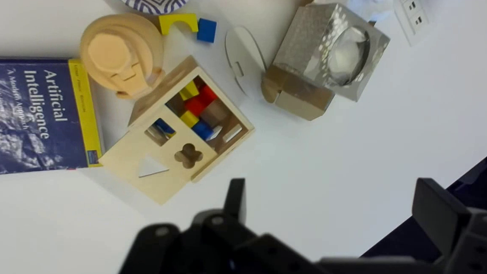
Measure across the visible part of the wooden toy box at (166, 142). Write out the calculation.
True span ≈ 21.3 cm
Edges: (125, 179), (222, 92)
Span in the image = sqrt((222 - 125)^2 + (179 - 92)^2) = 130 px
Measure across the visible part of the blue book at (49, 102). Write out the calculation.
True span ≈ 17.8 cm
Edges: (49, 59), (49, 169)
Span in the image = 169 - 59 = 110 px
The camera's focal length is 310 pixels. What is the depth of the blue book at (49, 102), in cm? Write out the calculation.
Depth = focal length * true span / span in the image = 310 * 17.8 / 110 = 50.2 cm
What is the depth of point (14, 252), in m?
0.59
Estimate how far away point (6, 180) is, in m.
0.54
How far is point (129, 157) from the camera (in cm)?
49.3
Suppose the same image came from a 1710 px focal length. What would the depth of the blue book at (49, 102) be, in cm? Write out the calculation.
Depth = focal length * true span / span in the image = 1710 * 17.8 / 110 = 276.7 cm
